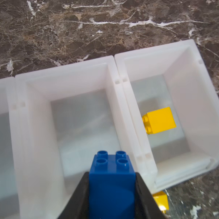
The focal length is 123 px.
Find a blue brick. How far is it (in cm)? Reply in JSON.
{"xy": [111, 165], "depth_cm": 9.3}
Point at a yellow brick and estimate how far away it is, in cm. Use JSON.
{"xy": [160, 120], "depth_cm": 19.2}
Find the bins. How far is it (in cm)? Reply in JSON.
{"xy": [65, 68], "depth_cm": 15.0}
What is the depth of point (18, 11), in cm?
25.4
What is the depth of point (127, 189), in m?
0.08
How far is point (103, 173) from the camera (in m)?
0.08
